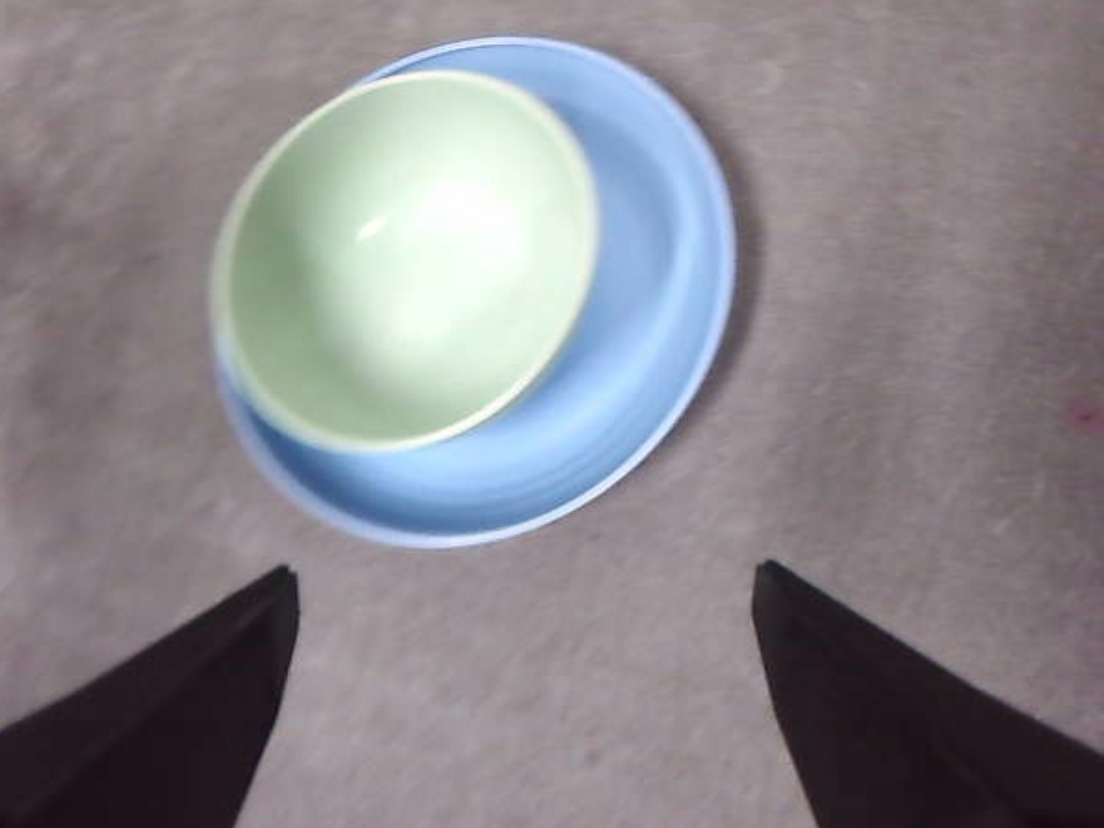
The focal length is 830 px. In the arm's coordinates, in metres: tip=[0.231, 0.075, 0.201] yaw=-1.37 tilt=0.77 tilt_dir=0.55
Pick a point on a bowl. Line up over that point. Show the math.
Bowl: pixel (401, 255)
Spot straight below the gripper: (687, 648)
Offset right in the image ≈ -0.109 m
Offset up in the image ≈ 0.158 m
Image right, in the arm's axes = (cos(yaw), sin(yaw)) = (cos(-1.37), sin(-1.37)) = (0.199, -0.980)
Image up, in the arm's axes = (-sin(yaw), cos(yaw)) = (0.980, 0.199)
Move = offset right × image right + offset up × image up = -0.109 × (0.199, -0.980) + 0.158 × (0.980, 0.199) = (0.133, 0.138) m
Target = tip + move = (0.231, 0.075) + (0.133, 0.138) = (0.364, 0.213) m
Distance to move = √(0.133² + 0.138²) = 0.192 m
Already lined up (within 0.02 m)? 0.192 ≥ 0.02, so no
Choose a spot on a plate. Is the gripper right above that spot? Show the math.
Plate: pixel (661, 303)
Spot straight below the gripper: (687, 648)
Offset right in the image ≈ -0.001 m
Offset up in the image ≈ 0.125 m
Image right, in the arm's axes = (cos(yaw), sin(yaw)) = (cos(-1.37), sin(-1.37)) = (0.199, -0.980)
Image up, in the arm's axes = (-sin(yaw), cos(yaw)) = (0.980, 0.199)
Move = offset right × image right + offset up × image up = -0.001 × (0.199, -0.980) + 0.125 × (0.980, 0.199) = (0.122, 0.026) m
Target = tip + move = (0.231, 0.075) + (0.122, 0.026) = (0.353, 0.101) m
Distance to move = √(0.122² + 0.026²) = 0.125 m
Lined up (within 0.02 m)? 0.125 ≥ 0.02, so no
